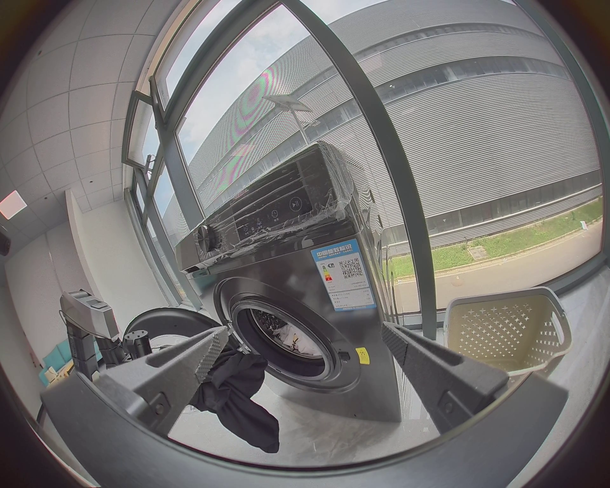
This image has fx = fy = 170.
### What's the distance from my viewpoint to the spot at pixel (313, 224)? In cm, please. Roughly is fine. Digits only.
22

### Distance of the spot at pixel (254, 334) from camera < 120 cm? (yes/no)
Yes

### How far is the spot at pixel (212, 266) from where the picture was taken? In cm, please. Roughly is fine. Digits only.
35

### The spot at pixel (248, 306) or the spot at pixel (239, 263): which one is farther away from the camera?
spot at pixel (248, 306)

